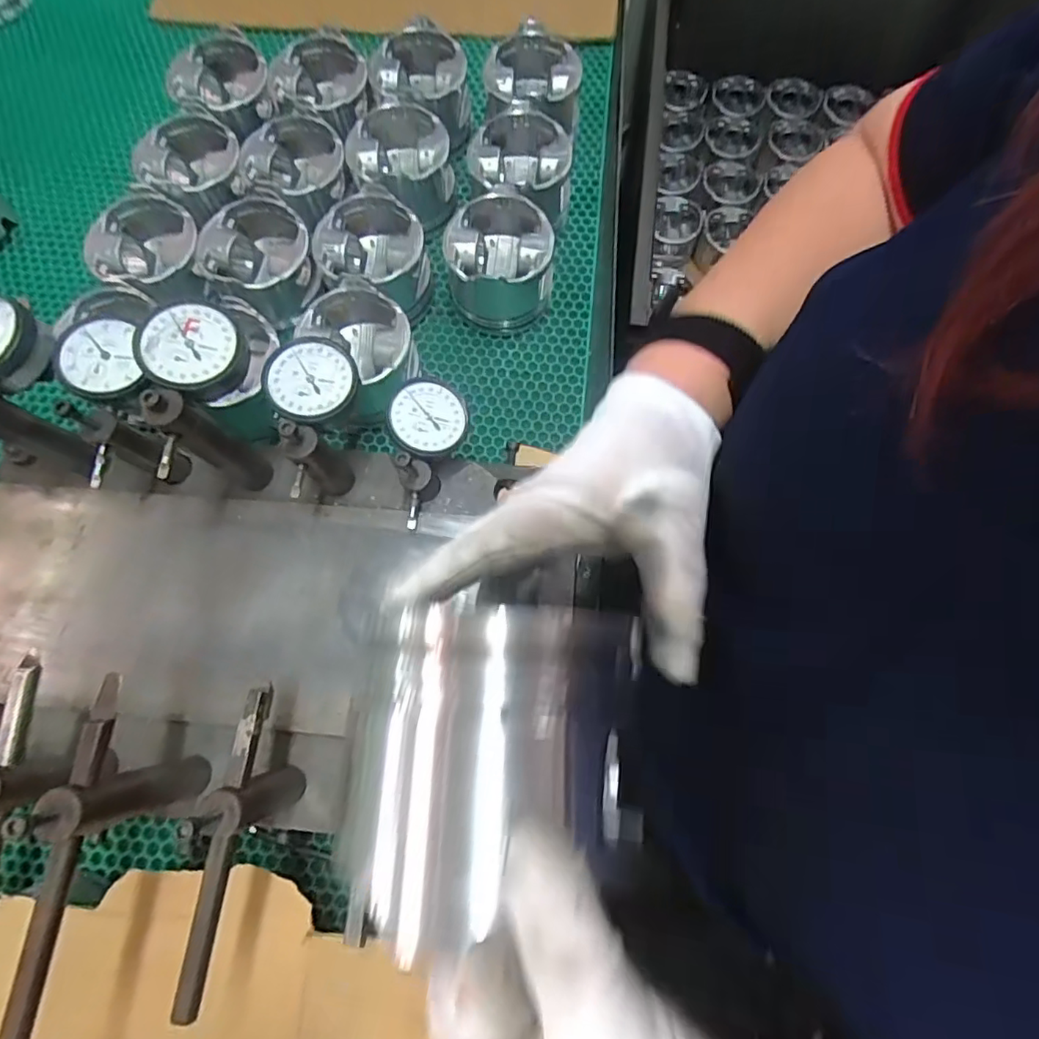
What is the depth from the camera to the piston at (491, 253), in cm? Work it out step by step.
Edges: (498, 190), (498, 332)
Actual size across the view ≈ 13.8 cm
Size in the image = 332 − 190 = 142 px
Focal length ≈ 580 px
Depth = focal length × actual size / size in the image = 580 × 13.8 / 142 = 56.4 cm
